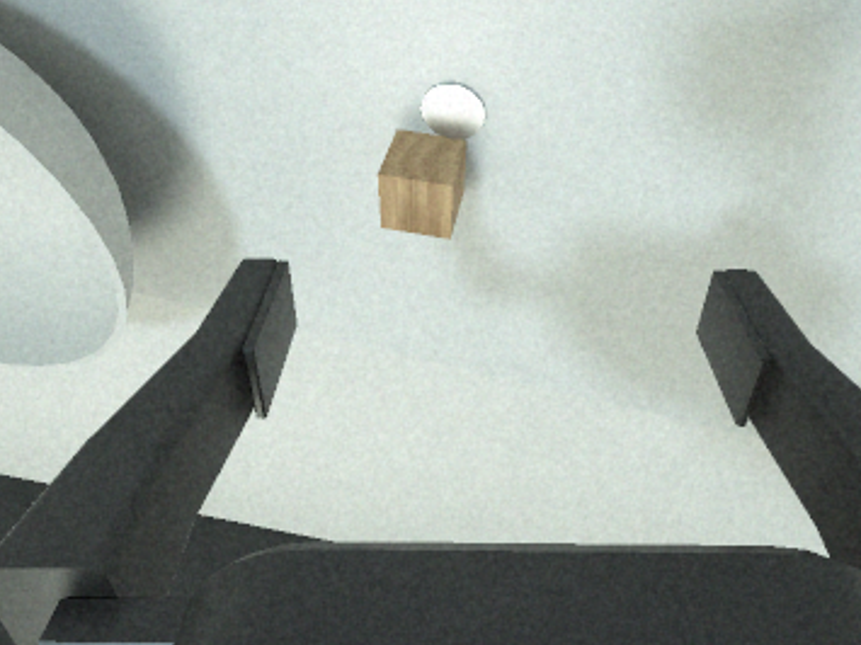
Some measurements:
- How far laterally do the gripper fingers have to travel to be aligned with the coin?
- Left by 11mm.
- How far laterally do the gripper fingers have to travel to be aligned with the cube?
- Left by 21mm.
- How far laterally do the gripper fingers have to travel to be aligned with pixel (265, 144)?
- Left by 79mm.
